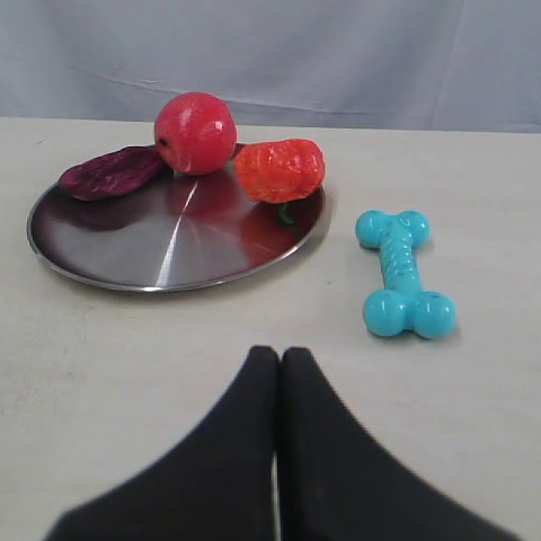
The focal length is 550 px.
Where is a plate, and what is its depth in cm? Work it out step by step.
Pixel: (184, 233)
Opposite edges: (32, 247), (325, 213)
Size in the image = sqrt((325 - 32)^2 + (247 - 213)^2) = 295 px
True size: about 24.6 cm
Depth = focal length * true size / size in the image = 550 * 24.6 / 295 = 45.9 cm
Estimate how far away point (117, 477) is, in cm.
29.9
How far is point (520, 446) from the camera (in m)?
0.305
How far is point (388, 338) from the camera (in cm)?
37.7
